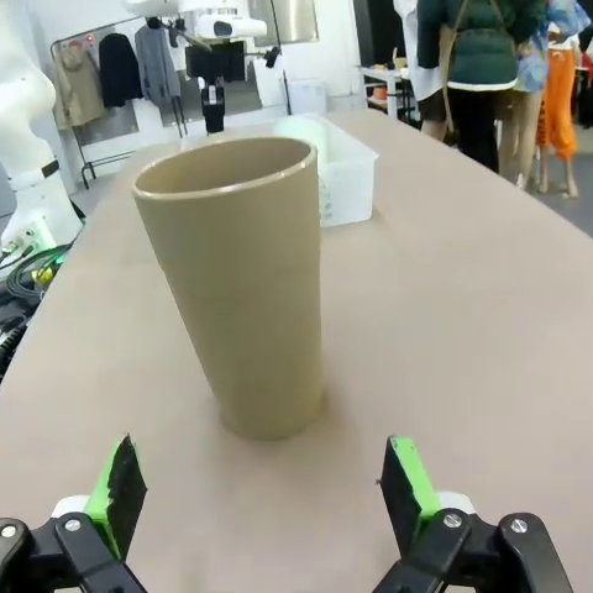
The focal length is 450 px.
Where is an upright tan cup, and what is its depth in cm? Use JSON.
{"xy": [236, 273], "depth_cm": 18.4}
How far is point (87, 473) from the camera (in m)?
0.257
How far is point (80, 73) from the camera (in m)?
3.176
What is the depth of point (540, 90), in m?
1.663
